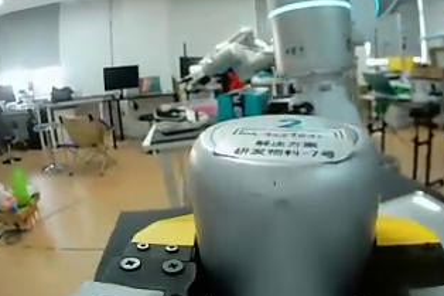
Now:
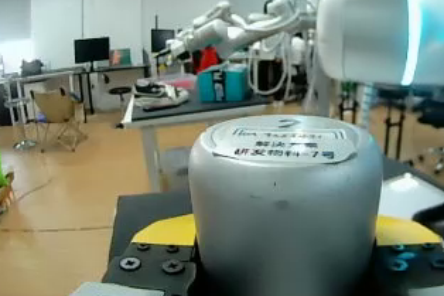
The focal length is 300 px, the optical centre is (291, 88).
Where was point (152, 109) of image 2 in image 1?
[172, 133]
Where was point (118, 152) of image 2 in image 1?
[147, 177]
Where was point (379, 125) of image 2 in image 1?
[407, 144]
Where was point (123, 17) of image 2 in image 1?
[152, 45]
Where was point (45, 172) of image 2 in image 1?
[72, 194]
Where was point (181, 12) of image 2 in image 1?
[208, 39]
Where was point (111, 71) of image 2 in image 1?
[140, 98]
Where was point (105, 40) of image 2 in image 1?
[134, 68]
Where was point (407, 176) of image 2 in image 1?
[418, 193]
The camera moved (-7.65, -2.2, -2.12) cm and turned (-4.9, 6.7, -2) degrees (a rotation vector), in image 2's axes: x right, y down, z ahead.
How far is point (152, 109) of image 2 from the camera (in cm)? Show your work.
Same point in image 1: (172, 133)
Lens distortion: too large to triangulate
Estimated depth: about 135.6 cm
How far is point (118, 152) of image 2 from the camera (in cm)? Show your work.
Same point in image 1: (147, 177)
Lens distortion: too large to triangulate
Estimated depth: about 268.6 cm
